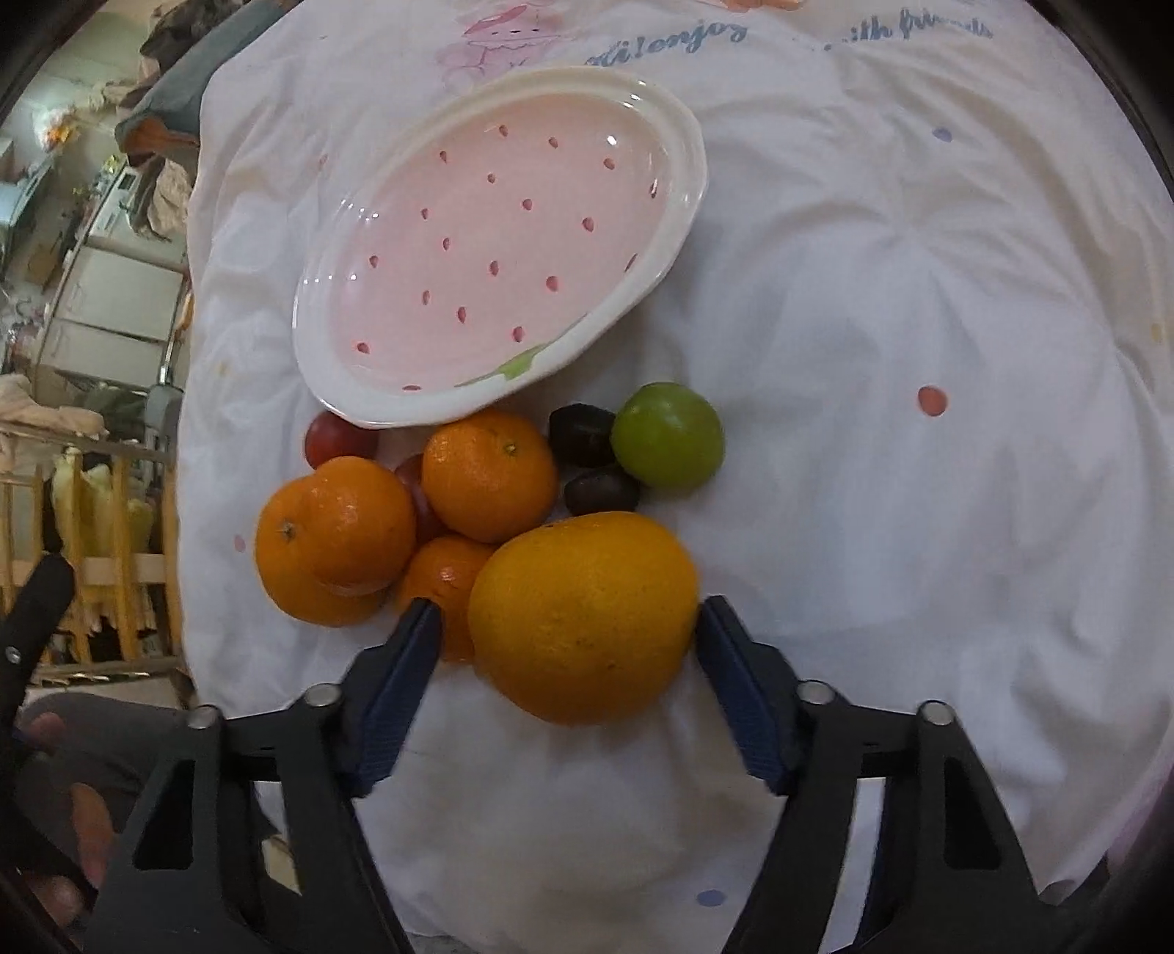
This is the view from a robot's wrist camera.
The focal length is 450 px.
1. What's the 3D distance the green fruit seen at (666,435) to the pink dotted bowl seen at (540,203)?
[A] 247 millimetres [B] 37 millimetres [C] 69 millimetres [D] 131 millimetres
D
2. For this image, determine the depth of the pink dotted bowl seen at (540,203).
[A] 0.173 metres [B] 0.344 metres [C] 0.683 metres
A
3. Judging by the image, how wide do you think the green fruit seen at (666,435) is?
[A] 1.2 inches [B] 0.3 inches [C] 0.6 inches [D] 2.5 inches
A
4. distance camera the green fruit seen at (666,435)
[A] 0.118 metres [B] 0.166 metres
A
